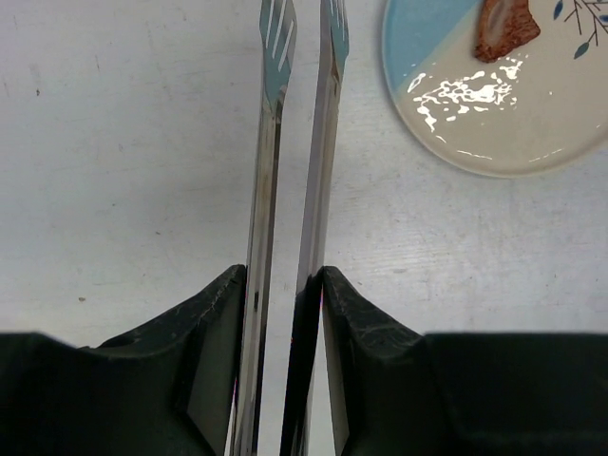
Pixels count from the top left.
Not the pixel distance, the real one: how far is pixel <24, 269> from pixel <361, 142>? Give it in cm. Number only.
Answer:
34.1
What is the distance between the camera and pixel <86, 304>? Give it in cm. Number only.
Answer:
36.1
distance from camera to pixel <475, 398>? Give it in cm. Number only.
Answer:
3.0
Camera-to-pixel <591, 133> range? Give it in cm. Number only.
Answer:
28.8
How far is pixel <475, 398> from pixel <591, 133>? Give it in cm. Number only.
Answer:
34.8
